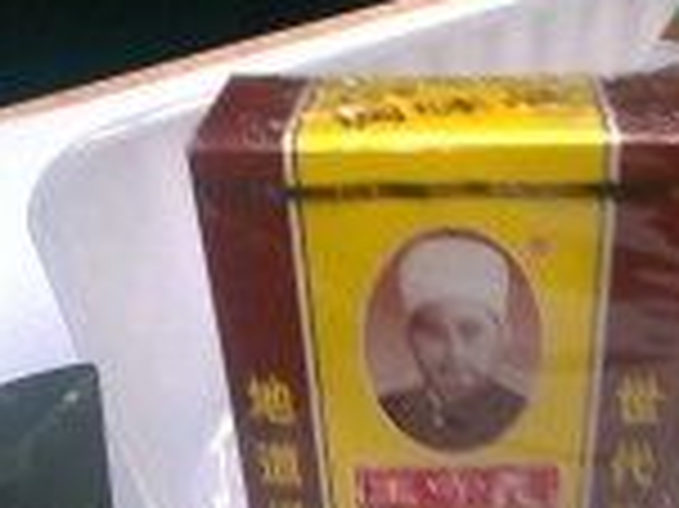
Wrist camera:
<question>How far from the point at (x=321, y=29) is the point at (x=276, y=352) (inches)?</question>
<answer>12.8 inches</answer>
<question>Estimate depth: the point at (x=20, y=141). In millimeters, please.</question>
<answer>368 millimeters</answer>
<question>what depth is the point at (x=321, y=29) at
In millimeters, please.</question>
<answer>429 millimeters</answer>
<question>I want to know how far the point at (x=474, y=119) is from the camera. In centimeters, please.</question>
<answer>11.1 centimeters</answer>
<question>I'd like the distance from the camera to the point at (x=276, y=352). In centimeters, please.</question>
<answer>12.3 centimeters</answer>
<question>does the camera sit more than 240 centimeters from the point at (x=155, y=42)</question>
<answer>no</answer>
